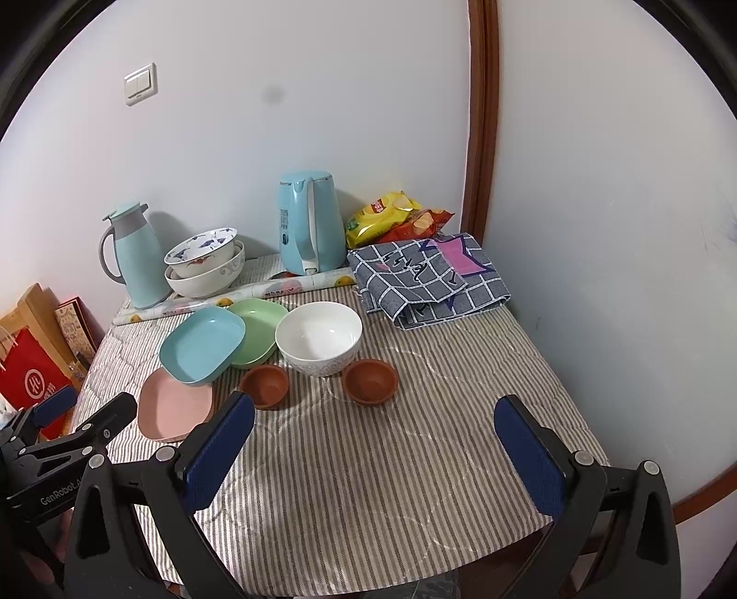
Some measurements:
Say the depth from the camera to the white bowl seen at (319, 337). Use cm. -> 43.2
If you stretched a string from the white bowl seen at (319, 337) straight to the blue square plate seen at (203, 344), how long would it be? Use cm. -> 19.2
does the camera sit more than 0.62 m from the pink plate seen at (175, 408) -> No.
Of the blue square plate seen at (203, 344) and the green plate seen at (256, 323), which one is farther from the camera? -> green plate
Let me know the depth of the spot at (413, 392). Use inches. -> 14.9
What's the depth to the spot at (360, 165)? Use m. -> 0.600
